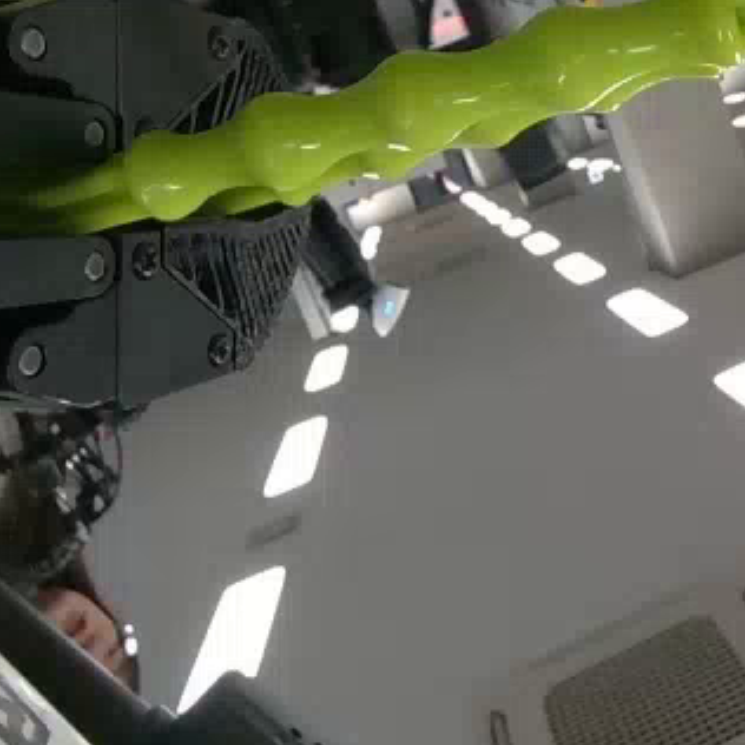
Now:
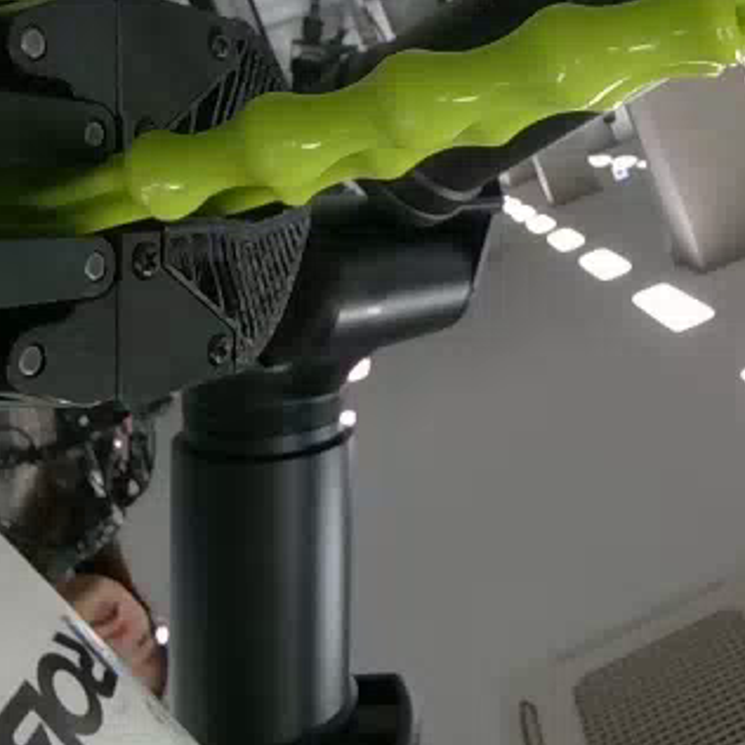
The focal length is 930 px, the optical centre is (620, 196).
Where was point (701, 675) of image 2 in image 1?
[671, 682]
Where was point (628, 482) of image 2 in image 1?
[600, 488]
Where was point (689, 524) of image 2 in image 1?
[661, 531]
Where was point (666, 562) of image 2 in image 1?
[637, 569]
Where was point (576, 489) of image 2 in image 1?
[548, 495]
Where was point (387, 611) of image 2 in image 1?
[358, 620]
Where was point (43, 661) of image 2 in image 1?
out of view
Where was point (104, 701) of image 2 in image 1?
out of view
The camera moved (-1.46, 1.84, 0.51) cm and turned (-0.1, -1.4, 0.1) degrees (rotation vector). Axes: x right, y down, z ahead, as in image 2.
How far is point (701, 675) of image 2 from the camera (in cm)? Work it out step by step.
In image 1: (671, 682)
Lens distortion: small
With the camera's turn undone = (671, 682) rotated by (0.1, 1.4, -0.1) degrees = (695, 681)
Disparity in x = 695 - 701 = -6 px, too small to triangulate
Estimated depth: about 245.9 cm
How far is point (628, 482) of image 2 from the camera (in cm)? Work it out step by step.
In image 1: (600, 488)
Lens distortion: small
With the camera's turn undone = (600, 488) rotated by (0.1, 1.4, -0.1) degrees = (623, 486)
Disparity in x = 623 - 628 = -5 px, too small to triangulate
Estimated depth: about 349.1 cm
